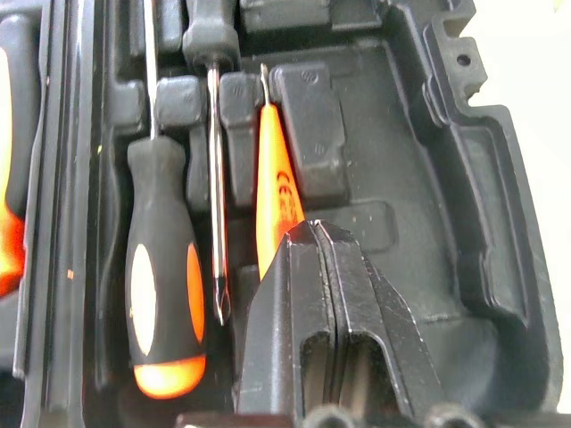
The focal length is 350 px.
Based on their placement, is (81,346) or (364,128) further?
(364,128)

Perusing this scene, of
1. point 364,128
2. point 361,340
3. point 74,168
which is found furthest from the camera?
point 364,128

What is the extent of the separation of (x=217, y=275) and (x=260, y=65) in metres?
0.096

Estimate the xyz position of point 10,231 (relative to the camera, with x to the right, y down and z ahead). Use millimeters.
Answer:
(-87, 4, 109)

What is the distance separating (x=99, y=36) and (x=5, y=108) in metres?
0.044

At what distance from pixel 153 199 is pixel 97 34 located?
0.075 meters

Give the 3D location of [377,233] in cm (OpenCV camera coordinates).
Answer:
(3.4, 0.6, 13.0)

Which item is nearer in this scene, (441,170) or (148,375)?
(148,375)

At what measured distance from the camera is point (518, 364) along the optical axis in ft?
0.356

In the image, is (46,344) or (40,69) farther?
(40,69)

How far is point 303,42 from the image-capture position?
0.501ft

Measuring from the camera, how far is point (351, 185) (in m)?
0.135

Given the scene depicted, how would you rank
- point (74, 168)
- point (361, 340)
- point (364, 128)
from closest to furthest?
point (361, 340) → point (74, 168) → point (364, 128)

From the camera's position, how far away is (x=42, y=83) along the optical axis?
0.411 ft

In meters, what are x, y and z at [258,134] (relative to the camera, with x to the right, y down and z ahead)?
(-0.010, -0.029, 0.124)

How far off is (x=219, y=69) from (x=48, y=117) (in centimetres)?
6.4

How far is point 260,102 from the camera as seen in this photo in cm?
12.8

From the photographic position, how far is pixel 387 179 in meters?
0.136

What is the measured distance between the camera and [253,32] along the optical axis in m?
0.147

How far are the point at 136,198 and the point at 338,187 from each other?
0.067 m

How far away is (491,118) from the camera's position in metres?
0.121

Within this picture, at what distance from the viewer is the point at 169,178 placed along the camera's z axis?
11.8cm

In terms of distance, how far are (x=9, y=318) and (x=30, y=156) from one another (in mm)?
54
